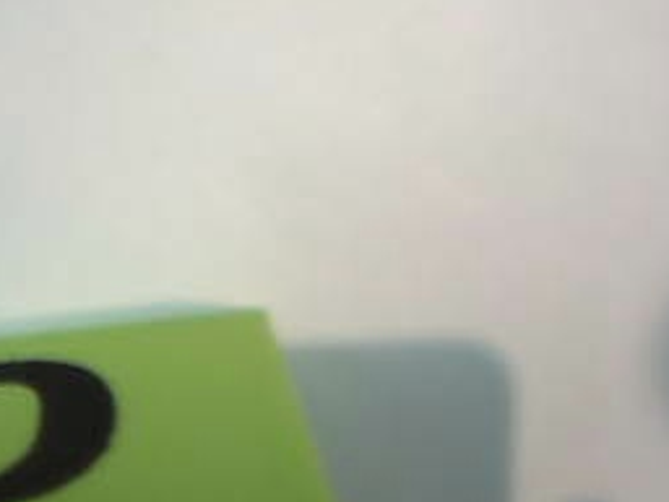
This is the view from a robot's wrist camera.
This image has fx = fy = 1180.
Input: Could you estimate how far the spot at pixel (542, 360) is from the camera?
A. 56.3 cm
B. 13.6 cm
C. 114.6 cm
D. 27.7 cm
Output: B
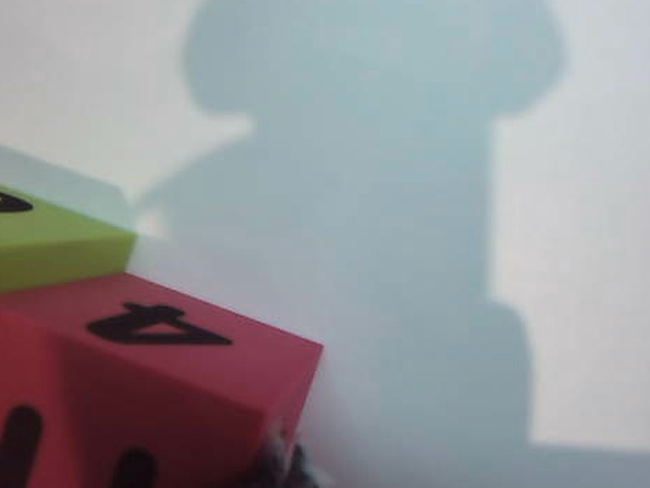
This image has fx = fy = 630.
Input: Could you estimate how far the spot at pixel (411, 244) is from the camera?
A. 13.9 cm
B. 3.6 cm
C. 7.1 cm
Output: A
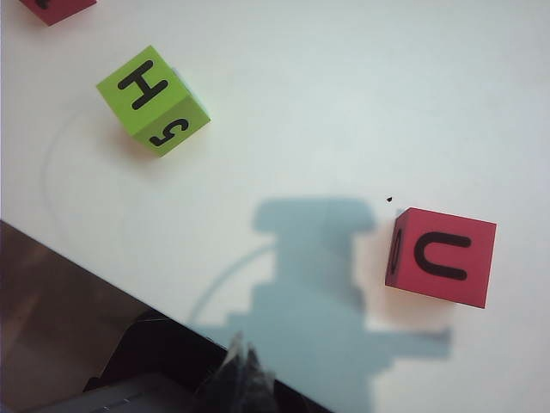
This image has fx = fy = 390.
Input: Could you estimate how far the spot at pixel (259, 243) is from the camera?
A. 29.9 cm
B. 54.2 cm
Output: A
